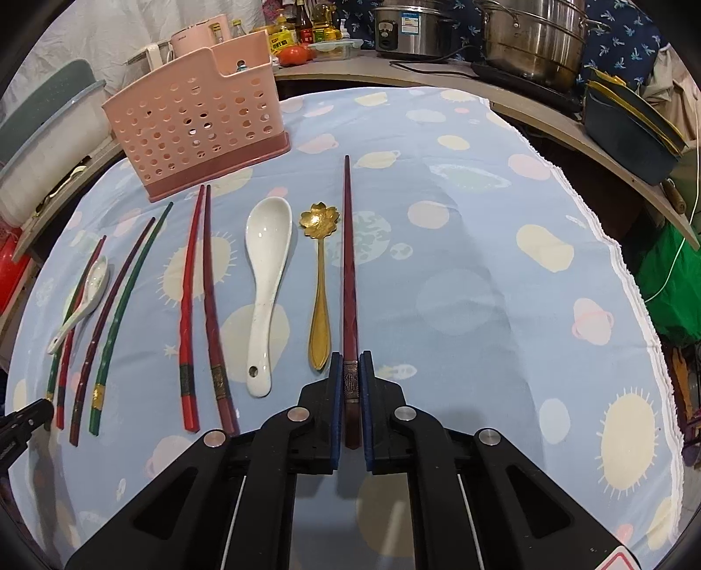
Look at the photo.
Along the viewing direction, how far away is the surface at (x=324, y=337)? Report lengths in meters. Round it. About 0.14m.
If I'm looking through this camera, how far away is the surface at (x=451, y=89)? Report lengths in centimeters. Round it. Estimated at 33cm.
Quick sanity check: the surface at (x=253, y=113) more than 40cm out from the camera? no
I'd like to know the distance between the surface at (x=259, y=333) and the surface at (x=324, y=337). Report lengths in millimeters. Roughly 38mm.
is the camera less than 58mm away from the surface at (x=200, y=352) no
